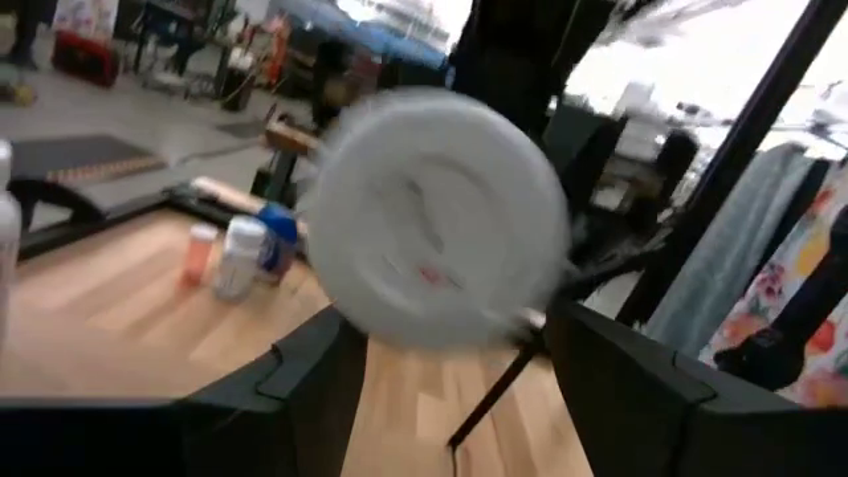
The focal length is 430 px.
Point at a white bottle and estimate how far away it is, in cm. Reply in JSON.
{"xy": [245, 232], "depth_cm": 47.1}
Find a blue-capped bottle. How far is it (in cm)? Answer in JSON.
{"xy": [278, 253], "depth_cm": 52.8}
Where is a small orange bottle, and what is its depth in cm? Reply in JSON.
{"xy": [204, 240], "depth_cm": 50.1}
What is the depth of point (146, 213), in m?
0.589
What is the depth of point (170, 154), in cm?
312.5
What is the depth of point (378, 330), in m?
0.083
